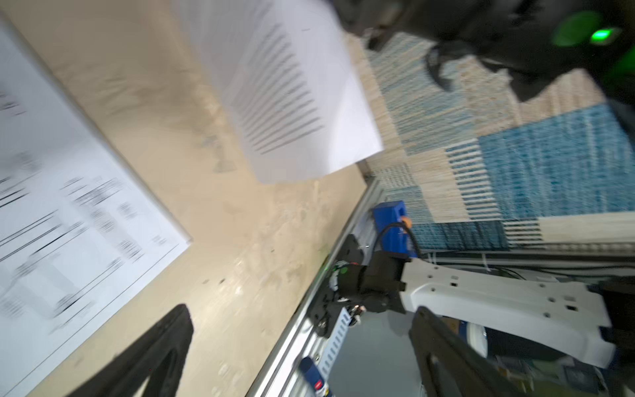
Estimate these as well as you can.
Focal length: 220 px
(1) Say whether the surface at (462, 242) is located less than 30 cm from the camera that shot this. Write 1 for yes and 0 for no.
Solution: 0
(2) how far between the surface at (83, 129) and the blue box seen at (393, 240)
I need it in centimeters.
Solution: 59.0 cm.
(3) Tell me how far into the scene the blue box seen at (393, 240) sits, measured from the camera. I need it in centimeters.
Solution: 56.7 cm.
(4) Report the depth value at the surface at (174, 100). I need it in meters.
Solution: 0.294 m.
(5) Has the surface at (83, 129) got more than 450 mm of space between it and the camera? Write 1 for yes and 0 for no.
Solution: 0
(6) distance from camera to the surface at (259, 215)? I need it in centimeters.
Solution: 35.9 cm.
